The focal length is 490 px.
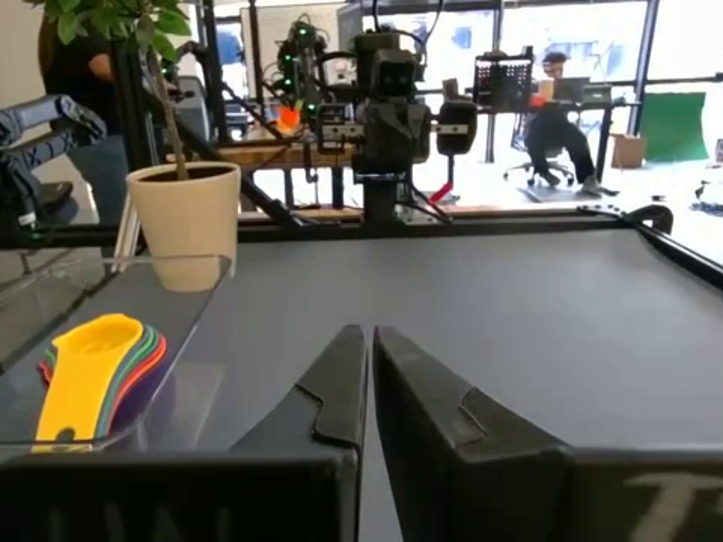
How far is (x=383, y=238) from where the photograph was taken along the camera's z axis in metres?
0.742

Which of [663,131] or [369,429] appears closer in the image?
[369,429]

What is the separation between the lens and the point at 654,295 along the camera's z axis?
55.0 centimetres

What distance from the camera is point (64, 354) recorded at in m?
0.312

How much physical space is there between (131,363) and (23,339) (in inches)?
9.09

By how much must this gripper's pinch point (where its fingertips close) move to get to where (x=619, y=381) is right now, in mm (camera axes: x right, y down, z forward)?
(205, 71, 299)

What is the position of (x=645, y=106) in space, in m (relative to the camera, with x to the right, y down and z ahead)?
(2.133, -1.243, 3.818)

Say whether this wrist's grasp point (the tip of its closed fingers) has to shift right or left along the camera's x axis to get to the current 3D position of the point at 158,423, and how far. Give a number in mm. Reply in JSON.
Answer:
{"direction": "left", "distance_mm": 155}

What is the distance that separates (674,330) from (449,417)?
1.658ft

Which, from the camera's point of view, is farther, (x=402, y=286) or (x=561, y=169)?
(x=561, y=169)

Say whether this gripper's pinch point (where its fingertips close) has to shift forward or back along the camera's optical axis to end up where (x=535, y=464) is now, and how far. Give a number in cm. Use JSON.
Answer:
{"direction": "back", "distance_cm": 6.5}

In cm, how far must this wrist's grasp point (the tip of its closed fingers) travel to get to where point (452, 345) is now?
36.2

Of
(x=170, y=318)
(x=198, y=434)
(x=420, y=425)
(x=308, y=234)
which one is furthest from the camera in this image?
(x=308, y=234)

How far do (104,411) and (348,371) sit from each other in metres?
0.249

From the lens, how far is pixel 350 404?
0.070 m

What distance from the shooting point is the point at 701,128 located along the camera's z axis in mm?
3853

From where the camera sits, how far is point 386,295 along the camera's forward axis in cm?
55.0

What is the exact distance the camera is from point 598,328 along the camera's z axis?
1.593 feet

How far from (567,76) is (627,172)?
0.882 meters

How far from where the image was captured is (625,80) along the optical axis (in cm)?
375.4

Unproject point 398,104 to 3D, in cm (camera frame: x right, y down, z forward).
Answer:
(4.1, -18.7, 55.5)

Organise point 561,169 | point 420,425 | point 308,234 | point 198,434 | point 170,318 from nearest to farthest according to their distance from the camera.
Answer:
point 420,425
point 198,434
point 170,318
point 308,234
point 561,169

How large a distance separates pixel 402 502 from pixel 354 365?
0.025m

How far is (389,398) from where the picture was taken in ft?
0.290

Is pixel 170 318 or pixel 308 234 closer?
pixel 170 318

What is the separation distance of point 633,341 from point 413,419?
1.514 ft

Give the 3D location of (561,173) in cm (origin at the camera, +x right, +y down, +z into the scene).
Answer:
(142.1, -69.5, 359.9)
